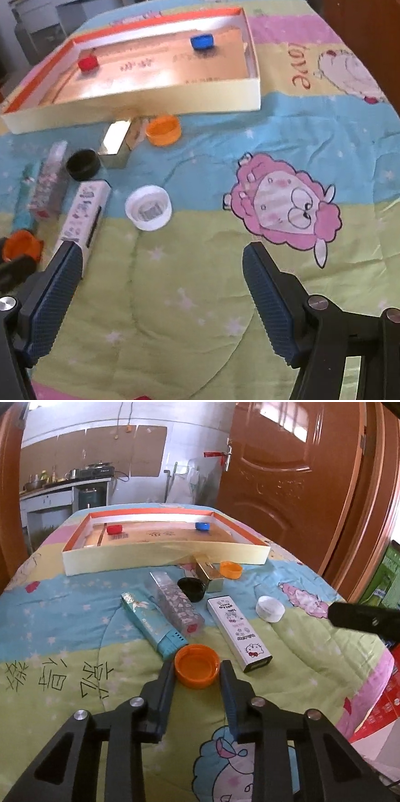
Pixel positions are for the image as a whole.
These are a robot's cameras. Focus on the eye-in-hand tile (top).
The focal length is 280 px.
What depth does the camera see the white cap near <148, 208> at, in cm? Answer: Approximately 18.9 centimetres.
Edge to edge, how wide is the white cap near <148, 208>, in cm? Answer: It measures about 3.1 centimetres.
